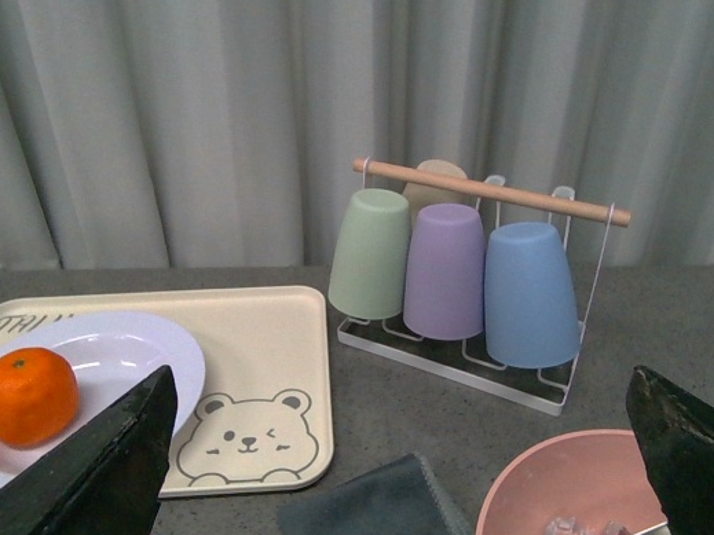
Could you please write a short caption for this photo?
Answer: A robot gripper reaches over a table set with a fruit on a plate, a bear-print tray, a rack of pastel cups and a pink bowl.
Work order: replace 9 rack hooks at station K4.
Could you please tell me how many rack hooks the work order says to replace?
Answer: The work order says to replace 9 rack hooks.
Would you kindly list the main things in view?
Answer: Fruit, plate, tray, cups, cup rack, cloth, bowl, curtain, gripper fingers
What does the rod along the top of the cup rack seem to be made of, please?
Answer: It seems to be made of wood.
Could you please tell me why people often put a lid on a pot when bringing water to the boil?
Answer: A lid keeps the heat in, so the water boils sooner.
Is the point at (197,257) less than 40 centimeters from the camera?
Answer: no
The plate @ (146,354) — depth? Measure in centimetres.
Answer: about 54 centimeters
How far does the orange @ (26,396) lie from the point of view of this shot? Measure in centimetres.
Answer: about 43 centimeters
